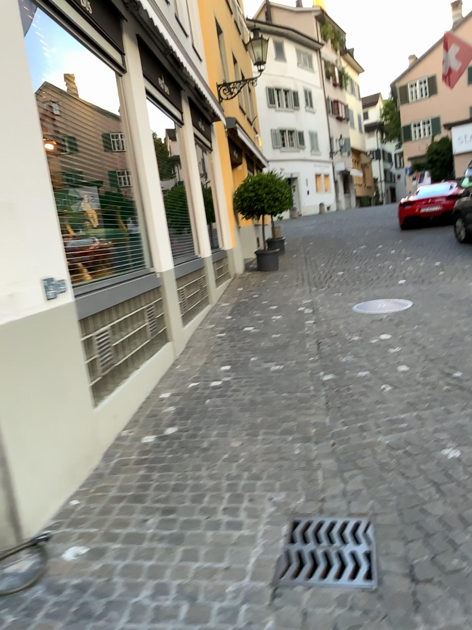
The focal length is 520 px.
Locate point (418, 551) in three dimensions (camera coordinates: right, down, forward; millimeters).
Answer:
(740, 981, 2109)

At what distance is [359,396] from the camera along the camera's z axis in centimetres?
386

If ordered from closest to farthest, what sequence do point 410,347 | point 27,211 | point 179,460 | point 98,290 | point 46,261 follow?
point 27,211 → point 46,261 → point 179,460 → point 98,290 → point 410,347

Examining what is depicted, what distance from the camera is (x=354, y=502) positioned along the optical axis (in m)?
2.54

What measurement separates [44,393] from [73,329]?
514mm

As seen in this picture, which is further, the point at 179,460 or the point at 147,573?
the point at 179,460

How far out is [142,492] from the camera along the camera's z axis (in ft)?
9.16

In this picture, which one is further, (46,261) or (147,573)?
(46,261)

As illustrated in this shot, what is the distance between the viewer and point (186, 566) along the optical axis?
2.16m

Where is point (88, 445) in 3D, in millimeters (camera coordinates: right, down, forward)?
(-886, 831, 3160)

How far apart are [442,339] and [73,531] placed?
3.66 meters

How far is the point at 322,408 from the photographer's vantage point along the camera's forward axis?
3736 mm

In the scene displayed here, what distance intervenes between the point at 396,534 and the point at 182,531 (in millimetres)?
951

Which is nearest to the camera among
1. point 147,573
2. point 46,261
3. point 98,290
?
point 147,573

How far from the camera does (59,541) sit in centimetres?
239

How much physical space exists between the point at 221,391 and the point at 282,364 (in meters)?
0.77

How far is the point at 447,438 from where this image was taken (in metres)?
3.04

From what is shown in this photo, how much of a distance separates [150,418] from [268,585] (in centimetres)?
204

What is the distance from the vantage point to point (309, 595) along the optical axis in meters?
1.95

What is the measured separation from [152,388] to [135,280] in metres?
0.95

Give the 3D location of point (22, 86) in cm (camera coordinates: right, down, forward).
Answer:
(-114, -119, 280)

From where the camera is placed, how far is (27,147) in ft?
9.04
